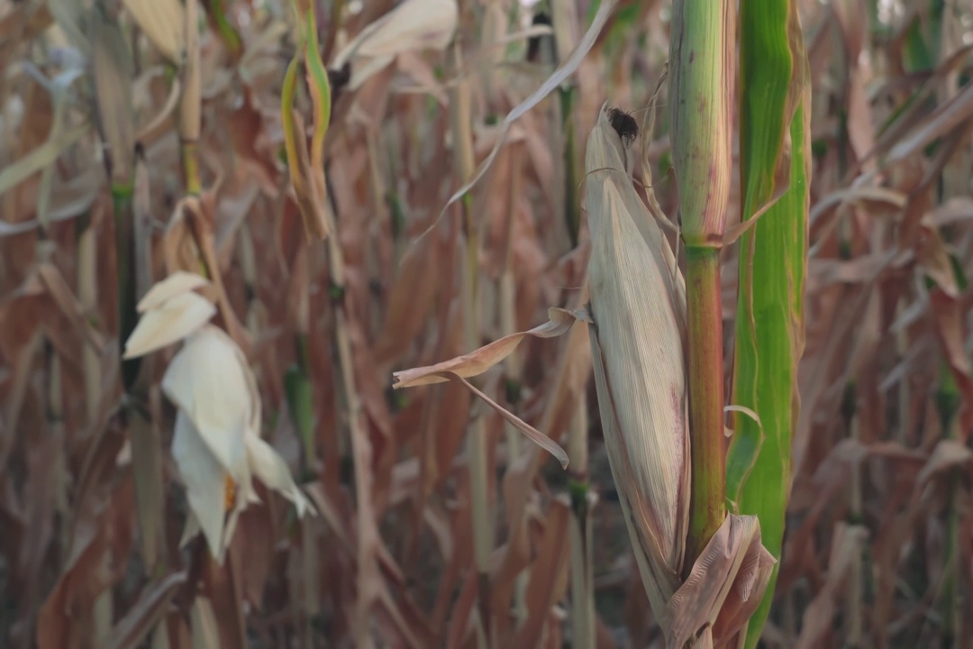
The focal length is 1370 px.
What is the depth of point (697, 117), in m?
0.616
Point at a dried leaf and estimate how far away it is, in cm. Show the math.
Location: (485, 352)
Opposite edges: (395, 387), (579, 315)
Apparent size = √((579 - 395)² + (387 - 315)²) = 198 px
Real size ≈ 9.6 cm
Depth = focal length × real size / apparent size = 1370 × 9.6 / 198 = 66.4 cm
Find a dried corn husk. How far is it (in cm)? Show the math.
Location: (645, 409)
Opposite edges: (604, 109), (709, 644)
Apparent size = √((709 - 604)² + (644 - 109)²) = 545 px
Real size ≈ 25.8 cm
Depth = focal length × real size / apparent size = 1370 × 25.8 / 545 = 64.9 cm
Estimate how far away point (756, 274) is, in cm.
69.6
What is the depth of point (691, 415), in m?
0.650
